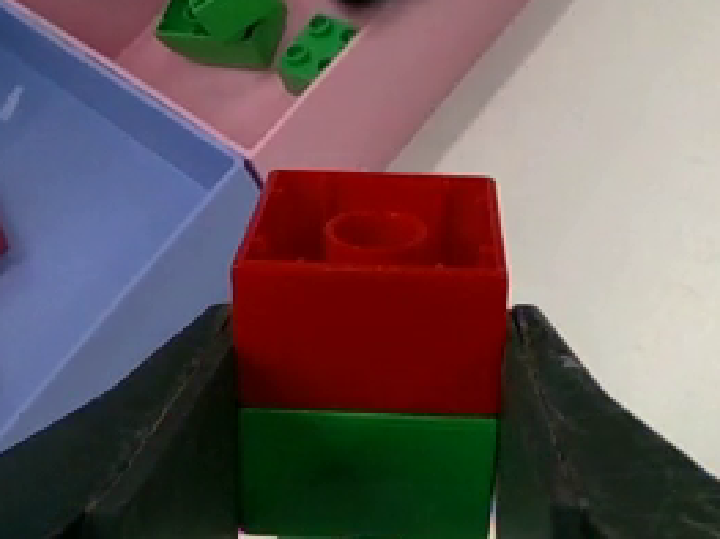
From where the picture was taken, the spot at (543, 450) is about 3.8 inches away.
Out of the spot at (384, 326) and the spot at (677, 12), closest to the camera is the spot at (384, 326).
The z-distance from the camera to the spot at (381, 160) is 16.6 inches.
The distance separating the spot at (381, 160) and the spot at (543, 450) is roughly 13.0 inches.
